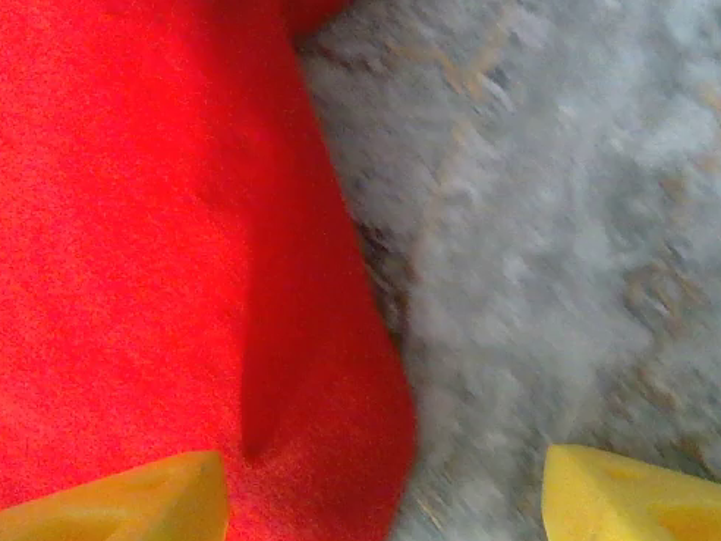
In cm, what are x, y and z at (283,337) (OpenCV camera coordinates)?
(-1.3, 1.2, 10.0)

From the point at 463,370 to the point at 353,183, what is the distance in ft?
0.128

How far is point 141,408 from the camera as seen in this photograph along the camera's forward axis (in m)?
0.117

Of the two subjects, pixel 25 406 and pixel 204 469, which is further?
pixel 25 406

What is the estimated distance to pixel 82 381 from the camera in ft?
0.407

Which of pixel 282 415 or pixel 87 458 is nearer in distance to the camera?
pixel 282 415

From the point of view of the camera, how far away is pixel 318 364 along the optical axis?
0.328ft

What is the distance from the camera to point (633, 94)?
8.7 centimetres

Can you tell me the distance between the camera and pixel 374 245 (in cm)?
10.5

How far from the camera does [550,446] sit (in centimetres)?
9.1

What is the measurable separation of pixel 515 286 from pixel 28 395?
11.0 cm

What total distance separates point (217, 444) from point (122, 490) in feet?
0.107

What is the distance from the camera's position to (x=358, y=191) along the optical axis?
0.105 metres

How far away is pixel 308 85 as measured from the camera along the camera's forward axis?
0.357 ft

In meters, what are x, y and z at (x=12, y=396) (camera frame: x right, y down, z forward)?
(-0.080, 0.029, 0.133)

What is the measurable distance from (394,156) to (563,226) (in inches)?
1.25

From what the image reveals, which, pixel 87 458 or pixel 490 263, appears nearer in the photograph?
pixel 490 263

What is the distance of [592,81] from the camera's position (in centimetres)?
8.9

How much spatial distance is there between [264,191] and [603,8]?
0.062 m

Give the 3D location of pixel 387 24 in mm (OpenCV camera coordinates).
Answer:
(5, -44, 102)
